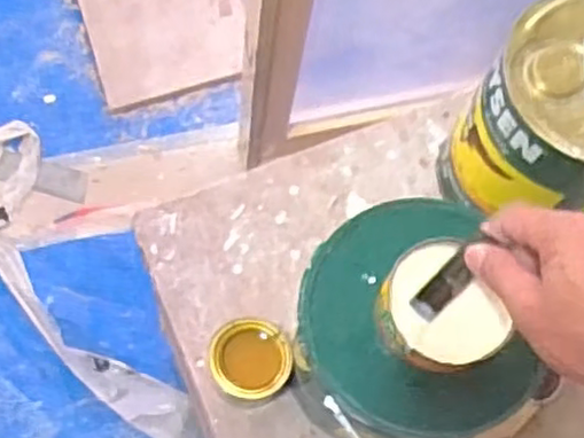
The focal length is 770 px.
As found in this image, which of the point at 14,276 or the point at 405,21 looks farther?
the point at 14,276

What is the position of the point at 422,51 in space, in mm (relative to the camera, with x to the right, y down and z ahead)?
(192, -252, 1218)

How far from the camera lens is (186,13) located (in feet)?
4.838

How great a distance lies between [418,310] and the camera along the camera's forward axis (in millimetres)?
540

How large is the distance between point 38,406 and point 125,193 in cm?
40.5

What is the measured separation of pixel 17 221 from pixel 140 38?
417mm

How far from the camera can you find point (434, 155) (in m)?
0.839

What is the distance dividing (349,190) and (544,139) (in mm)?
229

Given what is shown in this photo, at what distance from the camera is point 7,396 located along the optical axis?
4.086 ft

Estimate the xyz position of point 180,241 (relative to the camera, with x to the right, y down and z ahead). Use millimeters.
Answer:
(-113, 23, 776)

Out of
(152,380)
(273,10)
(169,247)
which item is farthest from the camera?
(152,380)

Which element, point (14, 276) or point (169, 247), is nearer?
point (169, 247)

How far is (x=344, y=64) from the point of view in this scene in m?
1.223

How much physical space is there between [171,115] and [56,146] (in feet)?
0.721

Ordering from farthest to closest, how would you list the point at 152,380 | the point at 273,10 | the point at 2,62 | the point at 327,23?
the point at 2,62 → the point at 152,380 → the point at 327,23 → the point at 273,10

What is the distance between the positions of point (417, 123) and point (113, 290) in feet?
2.240

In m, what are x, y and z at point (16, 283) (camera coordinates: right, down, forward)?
(-0.474, 0.111, 1.283)

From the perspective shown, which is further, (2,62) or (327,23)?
(2,62)

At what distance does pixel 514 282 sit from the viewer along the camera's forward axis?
0.463 metres

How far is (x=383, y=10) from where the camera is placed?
1.107 m

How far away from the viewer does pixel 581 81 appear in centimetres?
63.9

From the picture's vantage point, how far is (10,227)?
1318 millimetres

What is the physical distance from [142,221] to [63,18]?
0.852m
